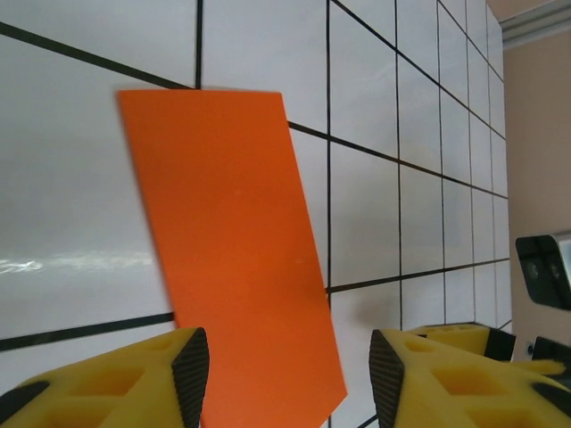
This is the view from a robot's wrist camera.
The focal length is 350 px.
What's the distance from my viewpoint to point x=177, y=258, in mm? Roughly 152 millimetres.
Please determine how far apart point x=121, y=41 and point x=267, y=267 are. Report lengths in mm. They're about 123 millimetres apart.
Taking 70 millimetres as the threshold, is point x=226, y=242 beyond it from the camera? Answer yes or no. Yes.
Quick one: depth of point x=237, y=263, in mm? Close to 176 millimetres.
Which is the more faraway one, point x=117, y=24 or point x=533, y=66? Point x=533, y=66.
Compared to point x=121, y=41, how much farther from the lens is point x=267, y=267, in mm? Approximately 51 millimetres.
